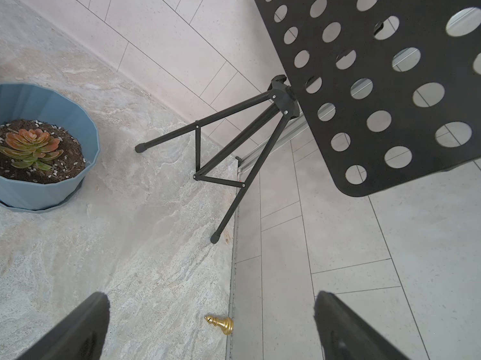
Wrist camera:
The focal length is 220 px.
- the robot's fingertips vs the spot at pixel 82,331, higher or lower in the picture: Higher
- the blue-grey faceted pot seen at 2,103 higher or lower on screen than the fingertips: Higher
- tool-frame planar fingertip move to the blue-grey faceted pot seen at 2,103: Left: 27.3 centimetres, then up: 4.5 centimetres
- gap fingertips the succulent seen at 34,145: 32.1 centimetres
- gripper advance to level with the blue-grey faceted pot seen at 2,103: 22.7 centimetres
